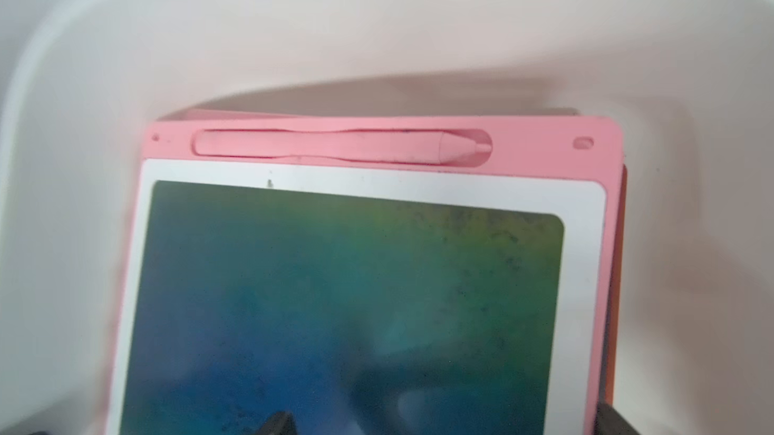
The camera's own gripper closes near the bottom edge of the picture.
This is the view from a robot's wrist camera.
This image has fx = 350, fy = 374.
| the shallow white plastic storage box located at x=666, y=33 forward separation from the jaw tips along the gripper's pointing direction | 4 centimetres |
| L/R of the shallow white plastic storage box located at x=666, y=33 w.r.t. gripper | right |
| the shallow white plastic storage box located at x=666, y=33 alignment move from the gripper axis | right by 7 centimetres; up by 9 centimetres |
